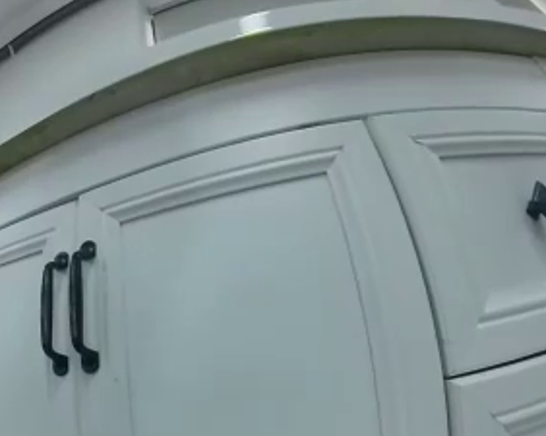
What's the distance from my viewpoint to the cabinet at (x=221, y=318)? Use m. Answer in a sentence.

The cabinet at (x=221, y=318) appears at a camera distance of 0.208 m.

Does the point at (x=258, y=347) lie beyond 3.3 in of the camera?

yes

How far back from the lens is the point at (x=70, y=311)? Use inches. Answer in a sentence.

The point at (x=70, y=311) appears at a camera distance of 7.4 in.

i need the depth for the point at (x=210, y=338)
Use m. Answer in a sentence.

Measured from the camera, the point at (x=210, y=338) is 0.201 m away.

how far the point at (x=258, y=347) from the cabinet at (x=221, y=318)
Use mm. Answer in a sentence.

The distance from the point at (x=258, y=347) to the cabinet at (x=221, y=318) is 35 mm.

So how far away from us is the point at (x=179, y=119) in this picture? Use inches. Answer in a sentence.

The distance from the camera to the point at (x=179, y=119) is 11.8 in.

